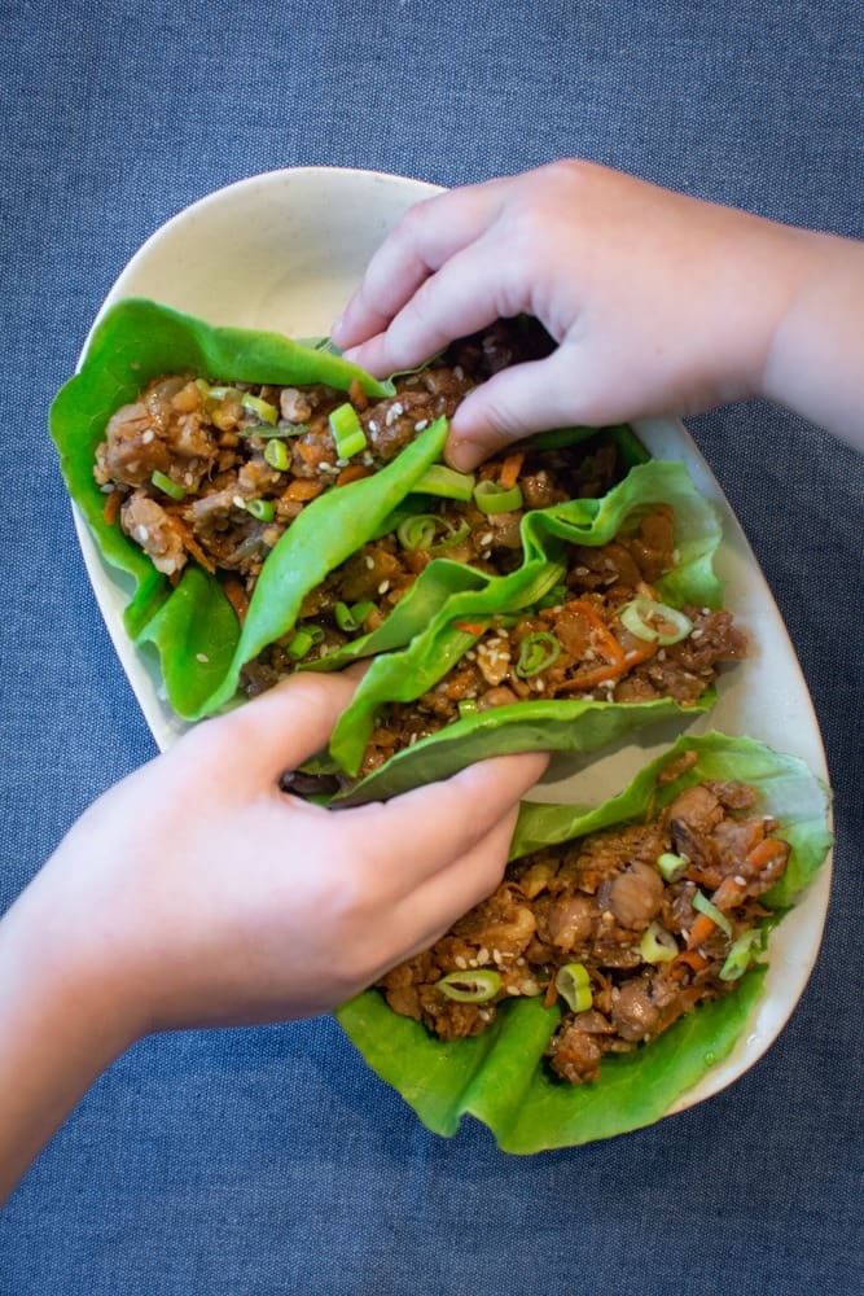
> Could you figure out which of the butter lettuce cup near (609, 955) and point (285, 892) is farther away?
butter lettuce cup near (609, 955)
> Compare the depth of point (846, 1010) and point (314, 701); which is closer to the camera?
point (314, 701)
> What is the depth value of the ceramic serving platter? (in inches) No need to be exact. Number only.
18
